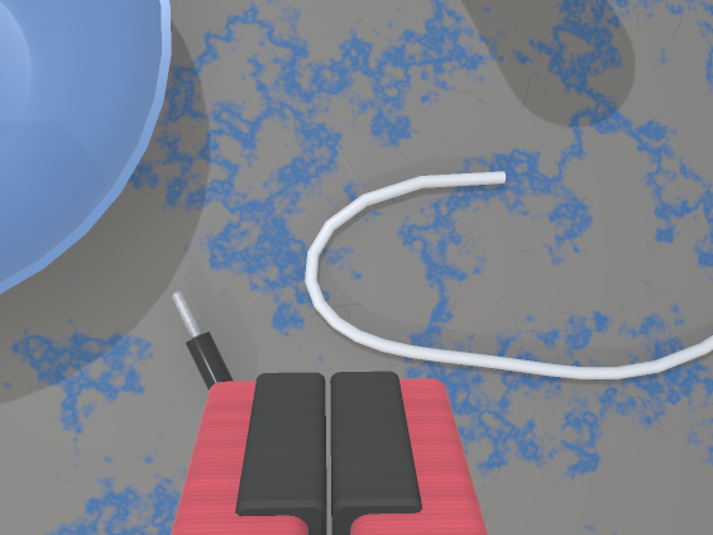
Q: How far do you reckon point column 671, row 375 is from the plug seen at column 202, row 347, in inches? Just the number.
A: 7.2
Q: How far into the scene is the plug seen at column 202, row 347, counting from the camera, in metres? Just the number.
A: 0.243
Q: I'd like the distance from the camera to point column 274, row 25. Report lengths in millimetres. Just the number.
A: 271
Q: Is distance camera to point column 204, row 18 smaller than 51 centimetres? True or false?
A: True.
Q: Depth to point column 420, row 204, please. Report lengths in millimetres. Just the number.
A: 271
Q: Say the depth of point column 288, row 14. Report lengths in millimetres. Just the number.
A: 273
